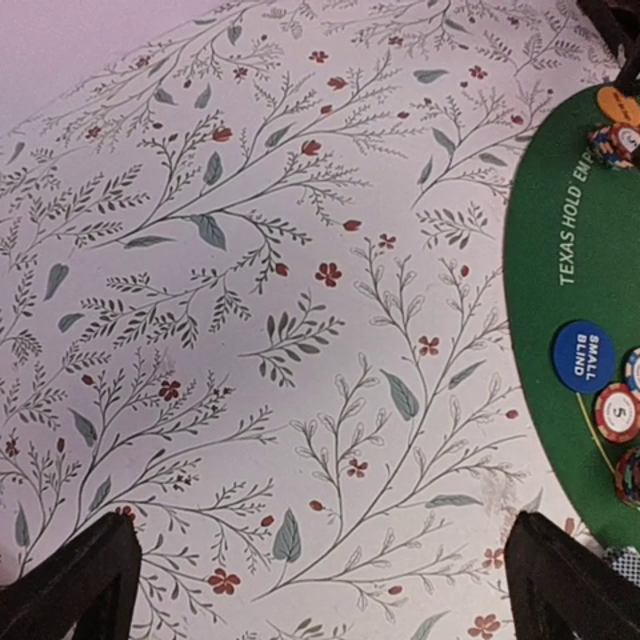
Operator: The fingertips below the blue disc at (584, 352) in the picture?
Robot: Yes.
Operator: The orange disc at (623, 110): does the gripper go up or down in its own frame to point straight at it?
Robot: Go up.
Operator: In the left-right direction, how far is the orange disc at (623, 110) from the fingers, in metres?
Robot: My estimate is 0.274 metres to the right.
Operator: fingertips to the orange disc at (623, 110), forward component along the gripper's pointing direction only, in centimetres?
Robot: Something like 31.1 centimetres.
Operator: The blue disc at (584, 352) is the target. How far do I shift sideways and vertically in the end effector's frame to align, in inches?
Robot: Shift 6.7 inches to the right and 1.9 inches down.
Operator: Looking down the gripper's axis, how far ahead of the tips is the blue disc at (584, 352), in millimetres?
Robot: Looks like 165 millimetres.
